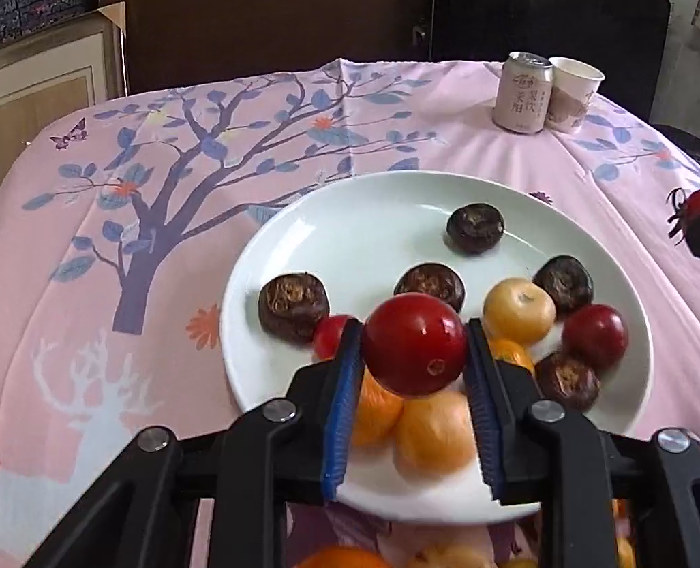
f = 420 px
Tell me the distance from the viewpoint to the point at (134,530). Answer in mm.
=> around 53 mm
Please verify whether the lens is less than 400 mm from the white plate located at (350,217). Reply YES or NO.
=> YES
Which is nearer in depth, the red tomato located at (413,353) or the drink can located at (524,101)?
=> the red tomato
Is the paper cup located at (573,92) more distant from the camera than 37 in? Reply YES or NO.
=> NO
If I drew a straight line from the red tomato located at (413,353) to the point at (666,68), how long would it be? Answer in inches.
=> around 71.4 in
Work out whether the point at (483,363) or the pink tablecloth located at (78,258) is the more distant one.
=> the pink tablecloth located at (78,258)
